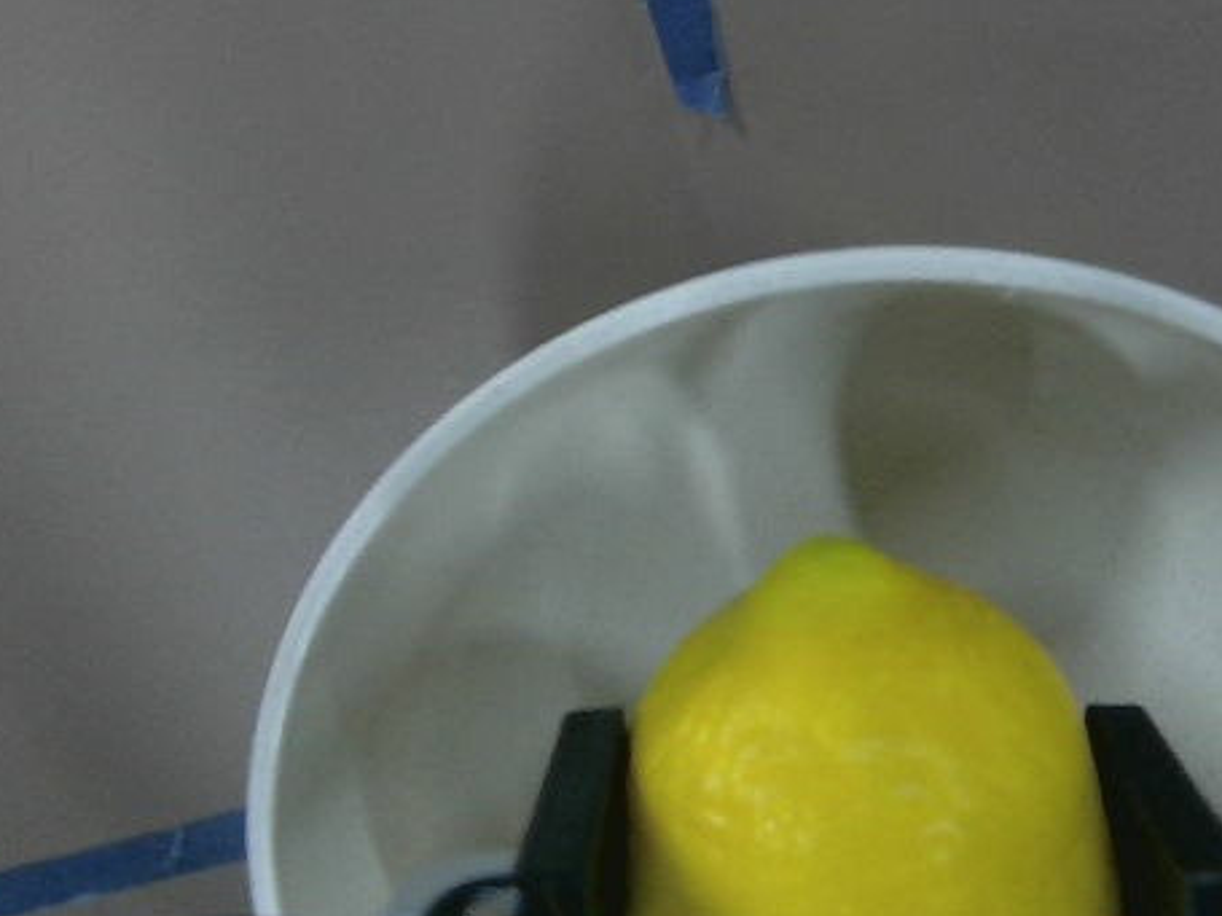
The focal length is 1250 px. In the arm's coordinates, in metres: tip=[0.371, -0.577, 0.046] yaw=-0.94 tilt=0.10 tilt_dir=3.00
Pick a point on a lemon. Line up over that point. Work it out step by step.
Lemon: at (866, 791)
Where the gripper would land: (852, 611)
Offset right in the image ≈ 0.002 m
Offset up in the image ≈ 0.017 m (measured parallel to the ground, though from here the point appears below the landing spot)
Image right, in the arm's axes = (cos(yaw), sin(yaw)) = (cos(-0.94), sin(-0.94)) = (0.590, -0.808)
Image up, in the arm's axes = (-sin(yaw), cos(yaw)) = (0.808, 0.590)
Move = offset right · image right + offset up · image up = 0.002 · (0.590, -0.808) + 0.017 · (0.808, 0.590) = (0.015, 0.008) m
New position = tip + move = (0.371, -0.577) + (0.015, 0.008) = (0.386, -0.569) m
Distance to move = √(0.015² + 0.008²) = 0.017 m
Lined up before moving (within 0.02 m)? 0.017 < 0.02, so yes
